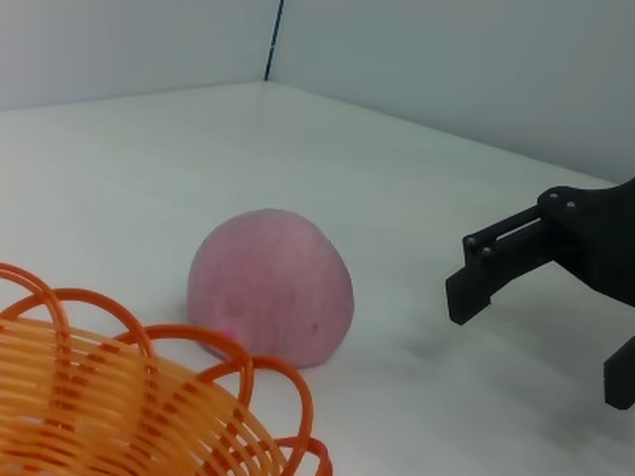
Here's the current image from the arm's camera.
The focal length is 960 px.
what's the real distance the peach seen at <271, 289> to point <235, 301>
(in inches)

The Euclidean distance from the peach seen at <271, 289> to point <235, 301> measures 0.5 inches.

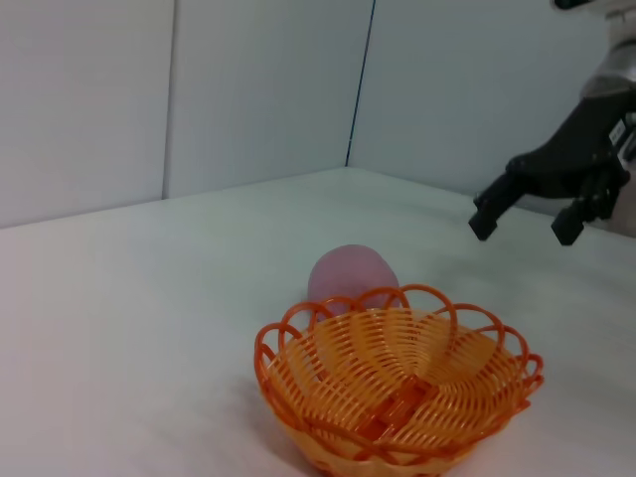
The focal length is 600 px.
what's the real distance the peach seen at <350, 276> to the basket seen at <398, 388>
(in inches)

The Euclidean distance from the peach seen at <350, 276> to the basket seen at <398, 388> measures 3.1 inches.

